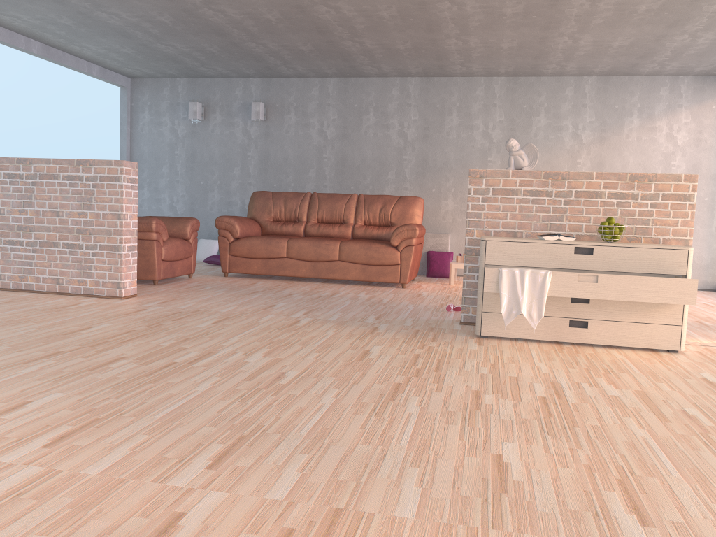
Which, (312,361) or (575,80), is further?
(575,80)

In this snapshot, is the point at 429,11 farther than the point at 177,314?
Yes

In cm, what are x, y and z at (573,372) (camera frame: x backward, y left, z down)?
(-300, -105, 50)

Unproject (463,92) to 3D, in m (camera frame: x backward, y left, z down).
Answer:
(-7.66, -1.31, -2.17)

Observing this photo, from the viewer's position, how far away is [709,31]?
5522 millimetres

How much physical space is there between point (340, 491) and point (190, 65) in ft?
23.1

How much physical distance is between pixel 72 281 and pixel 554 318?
359 centimetres

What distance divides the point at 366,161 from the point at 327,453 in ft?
21.1

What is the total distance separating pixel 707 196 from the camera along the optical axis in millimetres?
7189

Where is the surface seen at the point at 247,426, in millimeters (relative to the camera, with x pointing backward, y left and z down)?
(-2060, 368, 526)

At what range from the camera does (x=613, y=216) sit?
3.99 meters

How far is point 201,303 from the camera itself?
4.74 m

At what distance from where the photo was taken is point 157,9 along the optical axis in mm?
5523

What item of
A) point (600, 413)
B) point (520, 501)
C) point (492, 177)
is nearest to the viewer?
point (520, 501)

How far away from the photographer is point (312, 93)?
805 centimetres

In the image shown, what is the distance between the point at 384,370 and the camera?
2.88 m

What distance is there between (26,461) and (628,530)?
1579mm

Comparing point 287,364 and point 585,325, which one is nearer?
point 287,364

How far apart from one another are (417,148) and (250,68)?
2299 mm

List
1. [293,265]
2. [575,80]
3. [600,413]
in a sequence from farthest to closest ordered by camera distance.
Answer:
[575,80]
[293,265]
[600,413]

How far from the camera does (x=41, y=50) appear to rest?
6854 mm

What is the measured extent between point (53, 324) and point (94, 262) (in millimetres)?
1210

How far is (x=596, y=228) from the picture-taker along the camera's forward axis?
4.02 meters
